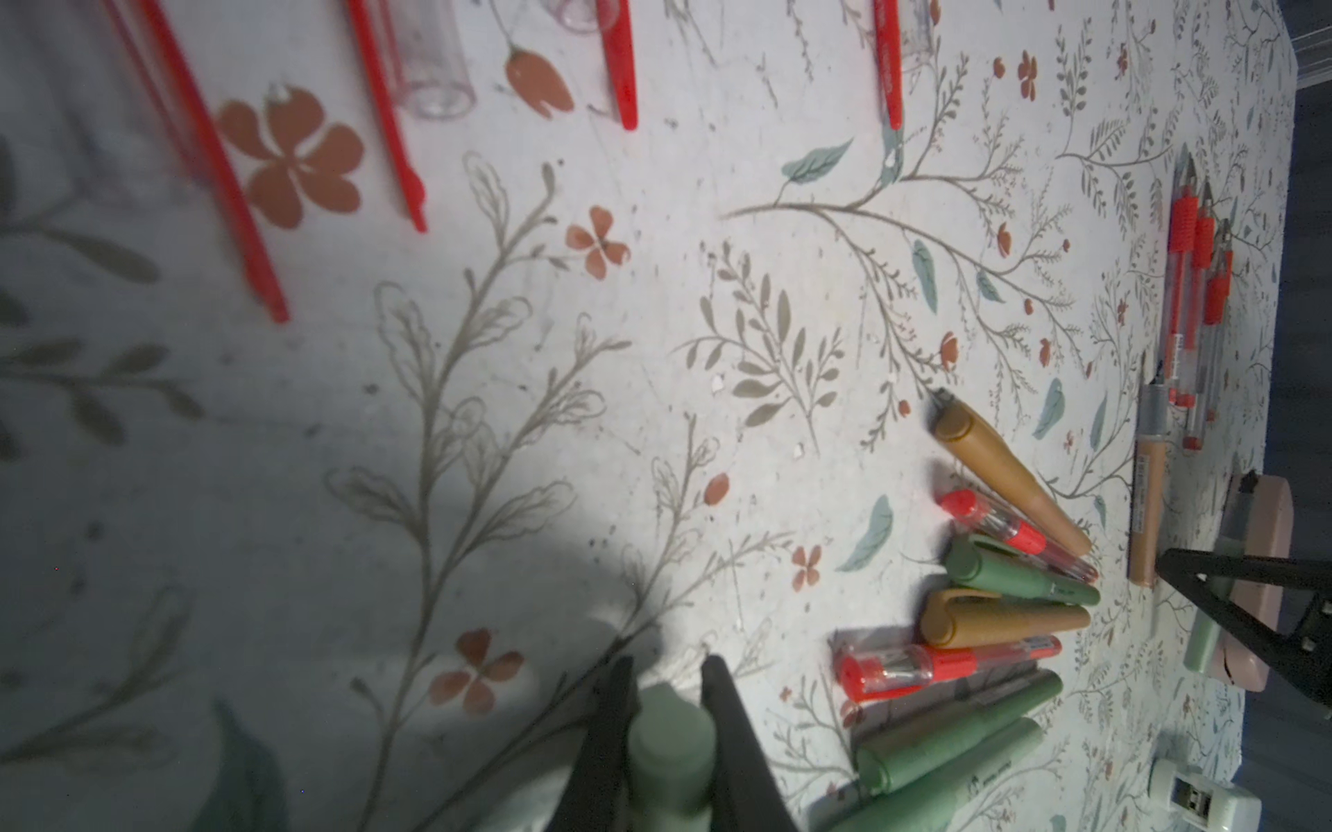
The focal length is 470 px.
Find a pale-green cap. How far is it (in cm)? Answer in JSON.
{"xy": [669, 750], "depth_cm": 6.8}
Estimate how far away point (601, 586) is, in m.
0.093
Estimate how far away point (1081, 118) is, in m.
0.205
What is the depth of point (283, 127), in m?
0.063
